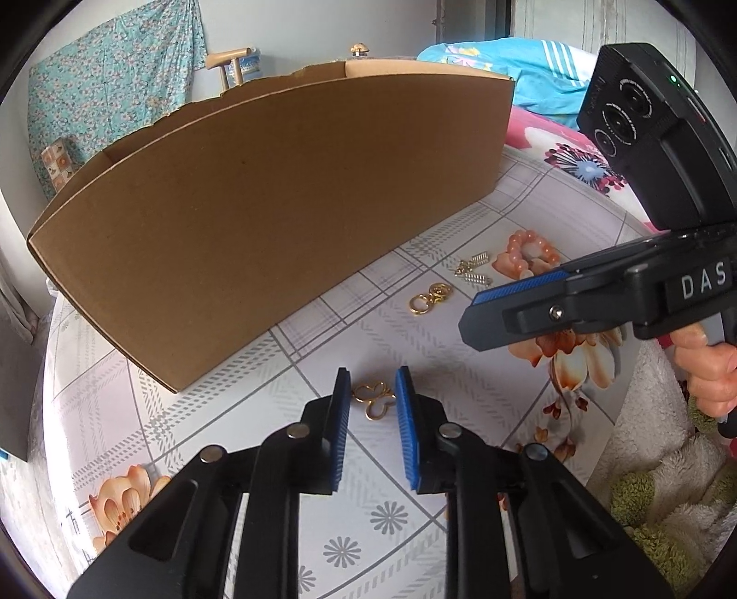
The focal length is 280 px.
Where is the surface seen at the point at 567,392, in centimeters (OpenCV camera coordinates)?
(10.4, 4.3, 11.8)

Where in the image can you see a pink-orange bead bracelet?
(529, 251)

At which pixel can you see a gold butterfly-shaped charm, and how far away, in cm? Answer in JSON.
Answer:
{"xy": [374, 398], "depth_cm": 12.5}

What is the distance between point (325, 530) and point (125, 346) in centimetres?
11.3

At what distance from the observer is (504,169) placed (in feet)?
0.810

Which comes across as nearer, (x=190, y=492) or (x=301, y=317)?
(x=190, y=492)

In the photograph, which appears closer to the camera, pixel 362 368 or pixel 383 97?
pixel 383 97

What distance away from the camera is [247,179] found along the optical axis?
86 millimetres

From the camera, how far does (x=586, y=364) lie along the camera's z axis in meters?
0.126

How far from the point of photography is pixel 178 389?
0.123 metres

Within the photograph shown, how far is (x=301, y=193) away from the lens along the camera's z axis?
0.352 feet

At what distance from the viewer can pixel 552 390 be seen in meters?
0.120

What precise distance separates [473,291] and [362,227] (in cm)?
7.5

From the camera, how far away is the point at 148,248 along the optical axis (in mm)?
74

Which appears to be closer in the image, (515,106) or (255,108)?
(255,108)

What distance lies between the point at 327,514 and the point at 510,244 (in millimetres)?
196

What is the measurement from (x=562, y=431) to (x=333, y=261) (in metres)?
0.149

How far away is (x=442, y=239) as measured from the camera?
0.192 meters

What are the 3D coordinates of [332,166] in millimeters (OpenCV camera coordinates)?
(-15, -61, 107)

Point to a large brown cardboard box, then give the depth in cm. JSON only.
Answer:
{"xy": [276, 202], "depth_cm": 10.2}

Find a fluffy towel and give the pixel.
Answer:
(667, 460)
